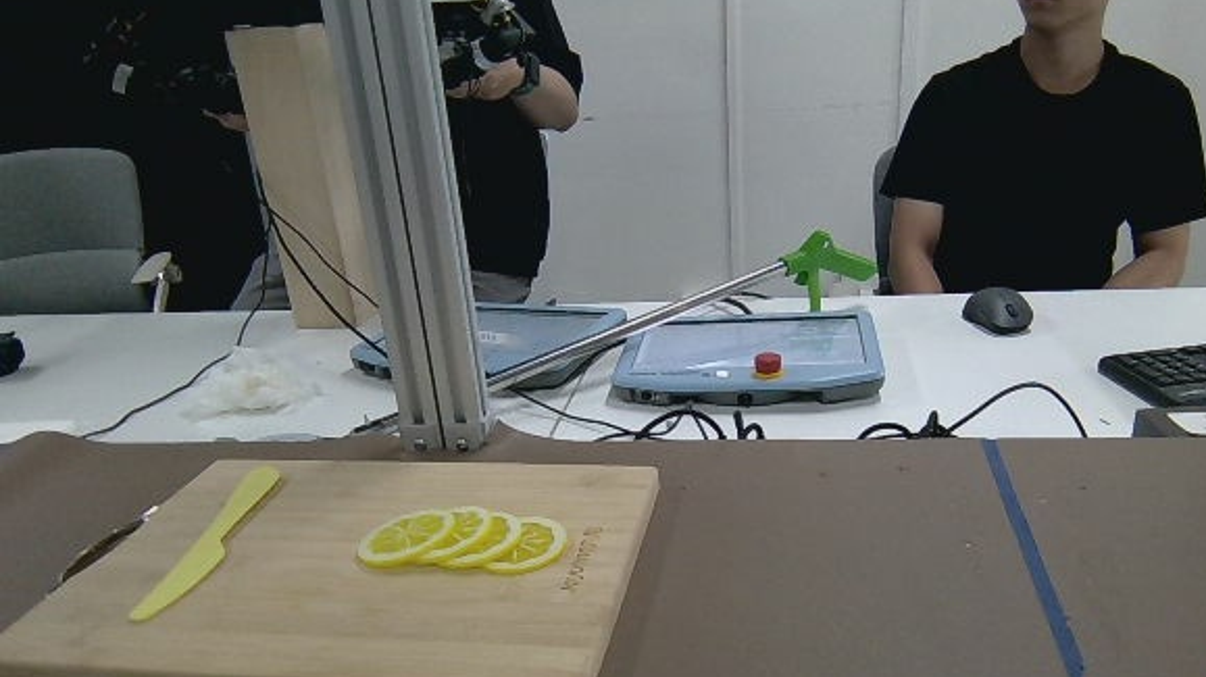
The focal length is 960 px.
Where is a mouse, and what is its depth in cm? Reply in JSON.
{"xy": [996, 307], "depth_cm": 120.8}
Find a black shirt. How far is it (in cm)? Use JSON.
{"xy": [1034, 171], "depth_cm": 159.7}
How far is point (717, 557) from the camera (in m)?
0.581
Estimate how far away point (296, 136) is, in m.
1.270
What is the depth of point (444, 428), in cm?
71.3
